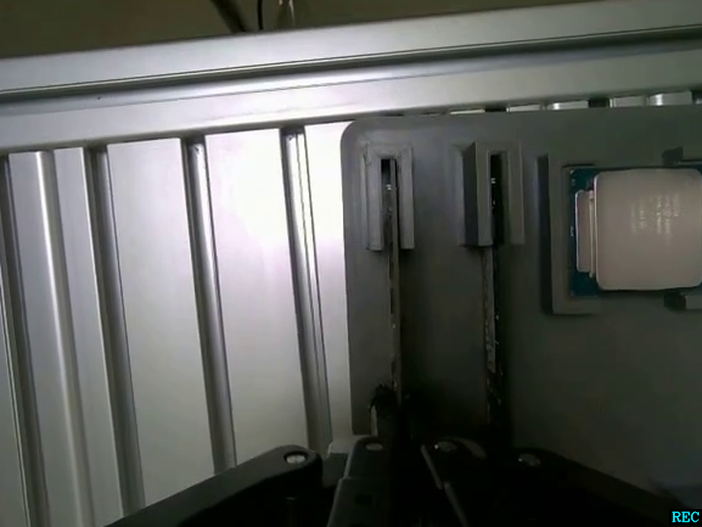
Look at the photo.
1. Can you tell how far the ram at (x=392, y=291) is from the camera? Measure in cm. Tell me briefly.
16.9 cm.
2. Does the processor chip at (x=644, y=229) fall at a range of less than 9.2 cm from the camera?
no
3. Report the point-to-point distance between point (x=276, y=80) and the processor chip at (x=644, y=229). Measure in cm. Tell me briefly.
Straight line: 14.5 cm.
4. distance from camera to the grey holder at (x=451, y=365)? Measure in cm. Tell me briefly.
Around 18.0 cm.
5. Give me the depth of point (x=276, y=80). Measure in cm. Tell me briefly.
Somewhere near 18.8 cm.
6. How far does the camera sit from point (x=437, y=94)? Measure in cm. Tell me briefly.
Somewhere near 18.4 cm.
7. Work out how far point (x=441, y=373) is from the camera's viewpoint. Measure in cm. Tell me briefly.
I'd estimate 18.0 cm.
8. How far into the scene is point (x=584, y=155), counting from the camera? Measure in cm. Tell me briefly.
17.3 cm, roughly.
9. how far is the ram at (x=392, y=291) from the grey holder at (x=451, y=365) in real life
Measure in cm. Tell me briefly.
Close to 3.8 cm.
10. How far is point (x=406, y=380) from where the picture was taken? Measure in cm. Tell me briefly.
Point (x=406, y=380) sits about 18.1 cm away.
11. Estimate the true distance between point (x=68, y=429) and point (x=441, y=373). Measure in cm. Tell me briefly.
~15.2 cm
